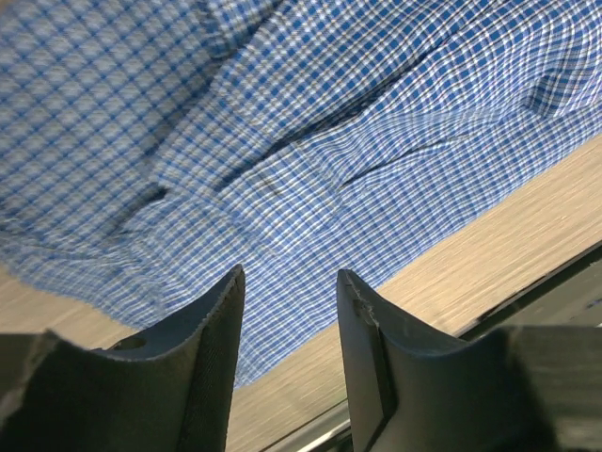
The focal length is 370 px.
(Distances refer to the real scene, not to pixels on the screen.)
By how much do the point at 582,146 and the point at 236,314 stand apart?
303 mm

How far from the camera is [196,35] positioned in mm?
165

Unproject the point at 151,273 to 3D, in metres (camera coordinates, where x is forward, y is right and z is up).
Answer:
(0.218, -0.089, -0.027)

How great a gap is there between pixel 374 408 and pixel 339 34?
0.157 m

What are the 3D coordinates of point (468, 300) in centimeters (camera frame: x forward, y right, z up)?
(33.5, 15.2, -6.6)

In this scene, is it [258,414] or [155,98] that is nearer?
[155,98]

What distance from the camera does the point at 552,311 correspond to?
37.9 cm

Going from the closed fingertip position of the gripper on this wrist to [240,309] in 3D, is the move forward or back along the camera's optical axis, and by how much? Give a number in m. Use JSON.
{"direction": "back", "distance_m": 0.021}

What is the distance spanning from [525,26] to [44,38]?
21.8 centimetres

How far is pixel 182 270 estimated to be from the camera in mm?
222

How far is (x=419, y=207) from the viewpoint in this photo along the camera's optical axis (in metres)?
0.245

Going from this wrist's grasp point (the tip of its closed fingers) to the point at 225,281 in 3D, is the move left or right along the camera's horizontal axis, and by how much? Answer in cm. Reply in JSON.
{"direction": "left", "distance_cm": 2.3}

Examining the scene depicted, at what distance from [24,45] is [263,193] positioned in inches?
4.85

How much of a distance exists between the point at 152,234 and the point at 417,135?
0.160 meters

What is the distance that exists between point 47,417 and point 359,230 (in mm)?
219

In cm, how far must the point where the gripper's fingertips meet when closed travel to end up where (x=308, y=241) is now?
8.9

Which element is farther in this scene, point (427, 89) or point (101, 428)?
point (427, 89)

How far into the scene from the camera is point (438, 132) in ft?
0.713

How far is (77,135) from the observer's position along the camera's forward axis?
0.169 metres

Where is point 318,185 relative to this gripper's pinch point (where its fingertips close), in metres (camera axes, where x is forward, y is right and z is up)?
(0.064, 0.013, 0.042)

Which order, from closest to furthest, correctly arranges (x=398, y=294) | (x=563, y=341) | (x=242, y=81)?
(x=563, y=341) < (x=242, y=81) < (x=398, y=294)

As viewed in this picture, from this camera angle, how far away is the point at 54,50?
0.156 meters

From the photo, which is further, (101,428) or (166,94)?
(166,94)

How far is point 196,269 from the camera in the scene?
0.737ft

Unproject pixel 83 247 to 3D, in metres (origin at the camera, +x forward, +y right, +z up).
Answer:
(0.198, -0.118, -0.010)

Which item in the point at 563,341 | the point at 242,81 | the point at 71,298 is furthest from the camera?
the point at 71,298

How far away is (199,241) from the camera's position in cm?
21.4
